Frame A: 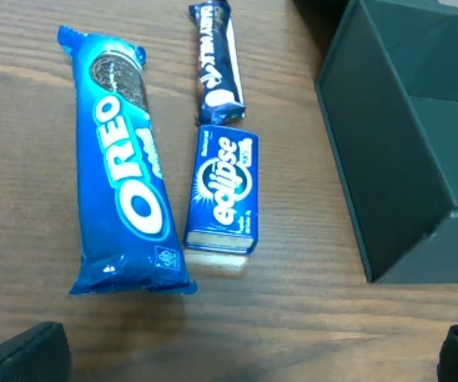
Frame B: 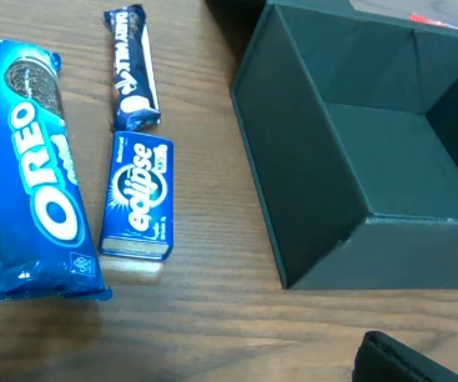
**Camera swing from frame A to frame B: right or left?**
right

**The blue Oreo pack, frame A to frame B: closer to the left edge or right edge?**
left edge

